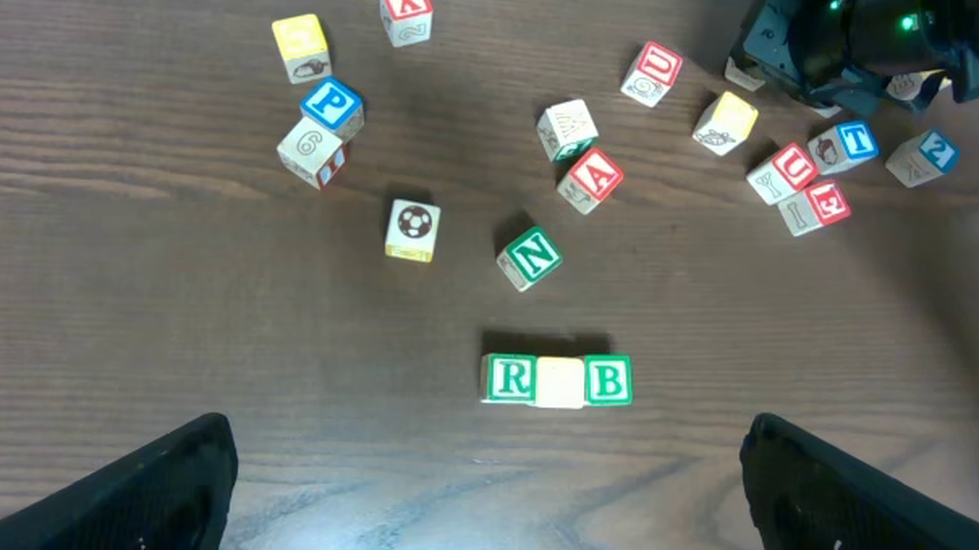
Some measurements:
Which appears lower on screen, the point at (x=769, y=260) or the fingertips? The fingertips.
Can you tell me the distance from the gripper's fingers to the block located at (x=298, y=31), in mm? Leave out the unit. 335
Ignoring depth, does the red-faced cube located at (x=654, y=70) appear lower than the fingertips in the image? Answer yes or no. No.
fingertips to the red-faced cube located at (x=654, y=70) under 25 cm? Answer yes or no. No.
